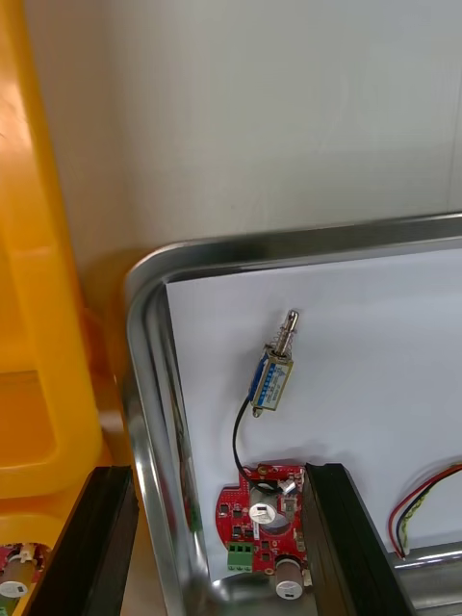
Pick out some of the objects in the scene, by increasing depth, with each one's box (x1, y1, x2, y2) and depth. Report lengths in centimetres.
yellow plastic bin: [0, 0, 102, 500]; 14.4 cm
small metal solenoid: [248, 310, 299, 418]; 19.0 cm
metal tray: [123, 214, 462, 616]; 19.3 cm
white paper sheet: [167, 250, 462, 579]; 21.6 cm
red circuit board: [216, 464, 307, 575]; 23.7 cm
red and black wire: [388, 463, 462, 559]; 24.7 cm

